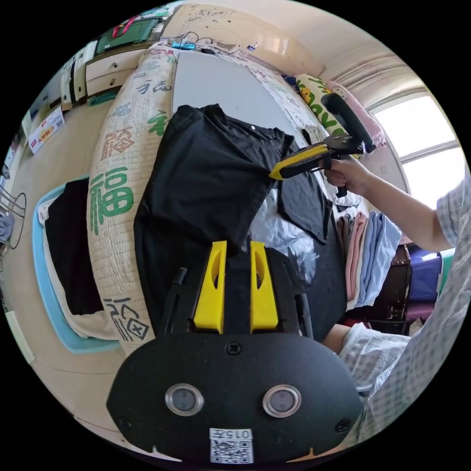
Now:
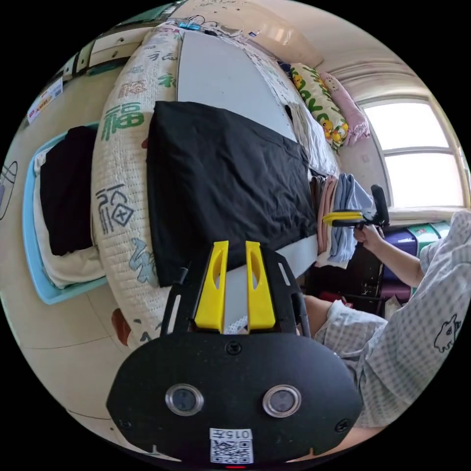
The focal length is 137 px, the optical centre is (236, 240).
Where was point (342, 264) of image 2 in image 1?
[369, 302]
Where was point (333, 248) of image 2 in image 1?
[361, 295]
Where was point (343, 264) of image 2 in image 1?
[370, 302]
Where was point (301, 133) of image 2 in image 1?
hidden
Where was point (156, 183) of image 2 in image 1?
[166, 295]
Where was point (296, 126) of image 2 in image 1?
hidden
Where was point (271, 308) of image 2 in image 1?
on the gripper
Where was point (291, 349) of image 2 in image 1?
on the gripper
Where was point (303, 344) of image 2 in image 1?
on the gripper
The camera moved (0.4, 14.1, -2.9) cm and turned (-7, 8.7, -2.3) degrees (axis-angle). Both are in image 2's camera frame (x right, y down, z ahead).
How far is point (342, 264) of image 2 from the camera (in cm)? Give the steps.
Same point in image 1: (369, 302)
Lens distortion: too large to triangulate
Depth by eye ≈ 58.4 cm
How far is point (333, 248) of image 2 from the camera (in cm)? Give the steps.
Same point in image 1: (361, 295)
Lens distortion: too large to triangulate
Depth by eye ≈ 48.8 cm
